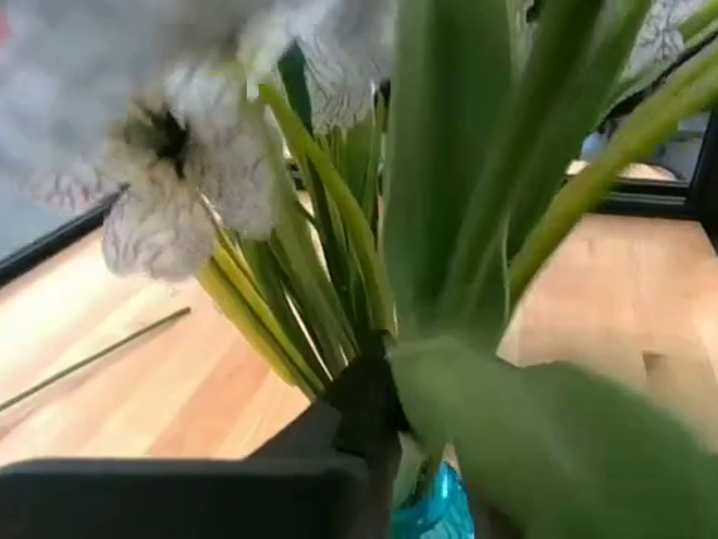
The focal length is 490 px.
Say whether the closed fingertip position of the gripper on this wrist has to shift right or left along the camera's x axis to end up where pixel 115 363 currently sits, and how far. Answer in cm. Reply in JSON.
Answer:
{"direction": "left", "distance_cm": 22.4}

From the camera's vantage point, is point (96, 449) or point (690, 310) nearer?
point (96, 449)

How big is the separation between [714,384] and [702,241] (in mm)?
249

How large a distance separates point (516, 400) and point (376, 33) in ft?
0.26

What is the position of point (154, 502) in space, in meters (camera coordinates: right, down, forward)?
(-0.015, 0.017, 0.035)

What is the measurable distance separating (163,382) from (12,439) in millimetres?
108

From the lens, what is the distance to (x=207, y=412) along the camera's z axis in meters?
0.37

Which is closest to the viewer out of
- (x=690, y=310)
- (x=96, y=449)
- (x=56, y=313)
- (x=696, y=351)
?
(x=96, y=449)

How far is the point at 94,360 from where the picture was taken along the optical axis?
16.77 inches

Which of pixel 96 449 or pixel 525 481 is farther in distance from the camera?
pixel 96 449

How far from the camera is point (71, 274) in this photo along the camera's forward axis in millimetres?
553

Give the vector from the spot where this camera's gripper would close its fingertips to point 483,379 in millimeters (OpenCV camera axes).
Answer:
(7, -3, -32)

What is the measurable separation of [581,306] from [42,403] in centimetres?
47.4

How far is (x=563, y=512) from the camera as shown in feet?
0.17

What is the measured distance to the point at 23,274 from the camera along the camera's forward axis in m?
0.56

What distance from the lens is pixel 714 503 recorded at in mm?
34

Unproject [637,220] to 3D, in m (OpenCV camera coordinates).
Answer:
(0.350, -0.061, 0.597)

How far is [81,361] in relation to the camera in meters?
0.42

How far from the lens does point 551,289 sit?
482mm

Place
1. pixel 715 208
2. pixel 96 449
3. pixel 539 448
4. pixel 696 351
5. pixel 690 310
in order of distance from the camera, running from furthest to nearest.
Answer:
pixel 715 208, pixel 690 310, pixel 696 351, pixel 96 449, pixel 539 448

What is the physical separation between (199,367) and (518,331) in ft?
0.92

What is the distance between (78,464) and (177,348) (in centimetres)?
42.6

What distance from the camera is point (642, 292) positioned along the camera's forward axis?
0.47 m

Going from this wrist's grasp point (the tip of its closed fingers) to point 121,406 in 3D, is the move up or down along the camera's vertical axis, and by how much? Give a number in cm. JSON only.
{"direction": "down", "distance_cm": 8.6}

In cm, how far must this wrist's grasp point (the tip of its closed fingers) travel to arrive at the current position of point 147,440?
30.8

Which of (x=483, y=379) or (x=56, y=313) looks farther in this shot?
(x=56, y=313)

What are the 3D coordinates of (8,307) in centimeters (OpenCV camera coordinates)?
(-36.0, 3.9, 50.1)
